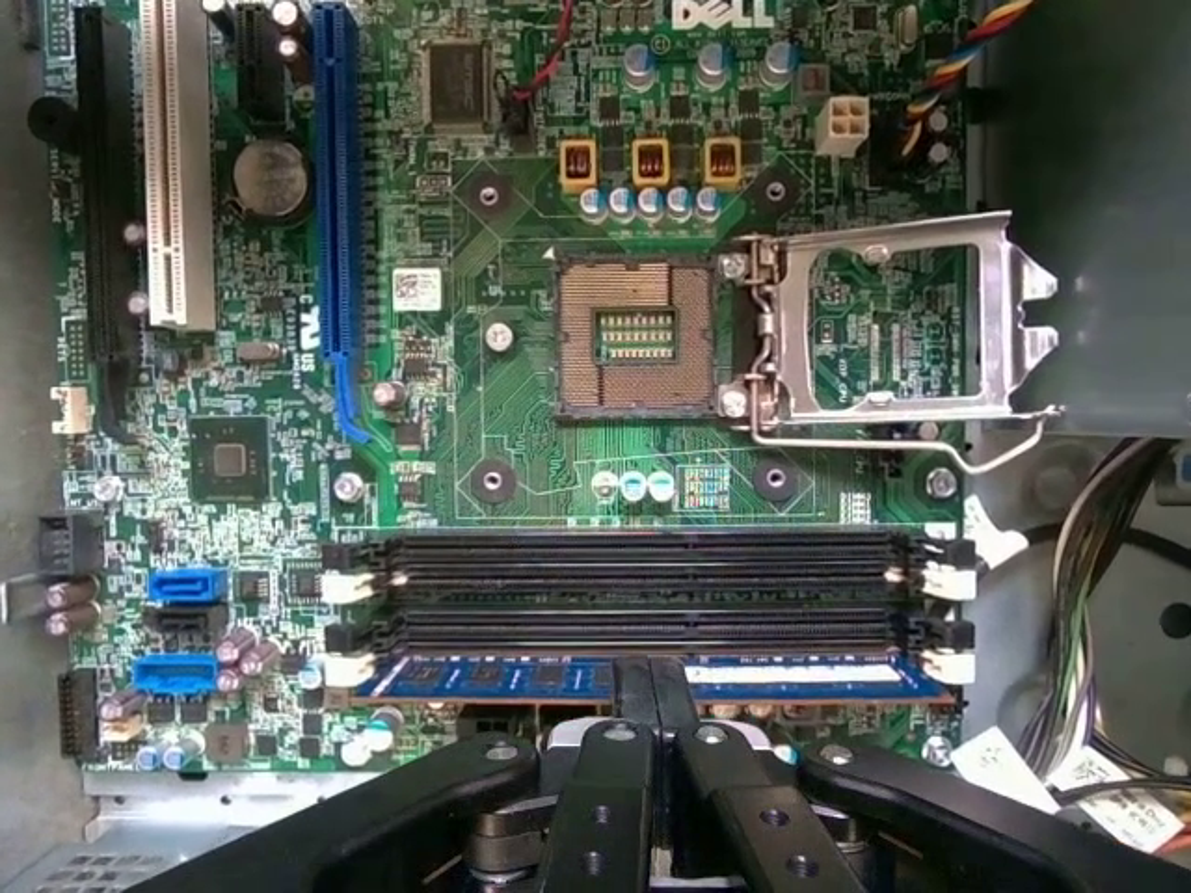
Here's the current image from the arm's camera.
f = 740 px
1. In the real world, how wide is the open processor socket at (637, 337)?
Approx. 4.0 centimeters
2. How far is the ram at (486, 679) located from the open processor socket at (637, 337)?
Approx. 9.4 centimeters
3. How far does the camera sit from the open processor socket at (637, 337)?
Approx. 19.4 centimeters
